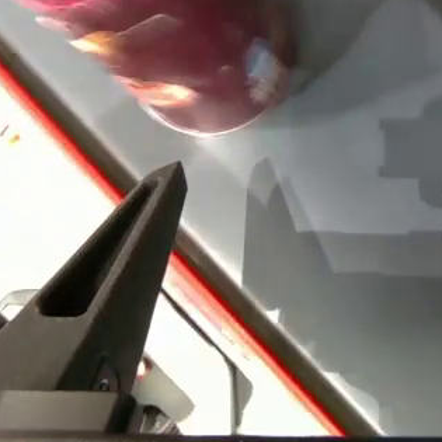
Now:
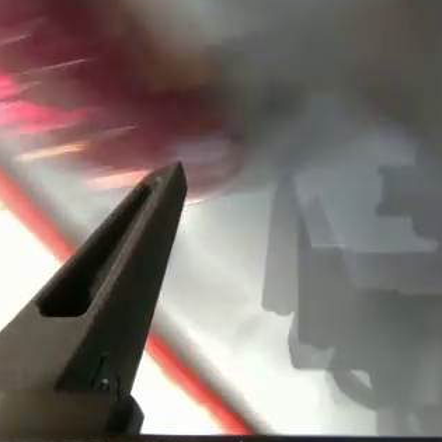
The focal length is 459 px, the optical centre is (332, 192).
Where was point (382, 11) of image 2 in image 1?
out of view
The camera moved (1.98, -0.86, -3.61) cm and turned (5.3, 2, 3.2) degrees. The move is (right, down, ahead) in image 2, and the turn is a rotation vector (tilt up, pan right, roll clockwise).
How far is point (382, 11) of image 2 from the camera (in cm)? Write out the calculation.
Same point in image 1: out of view, so can't triangulate
Depth by eye ≈ 28.0 cm
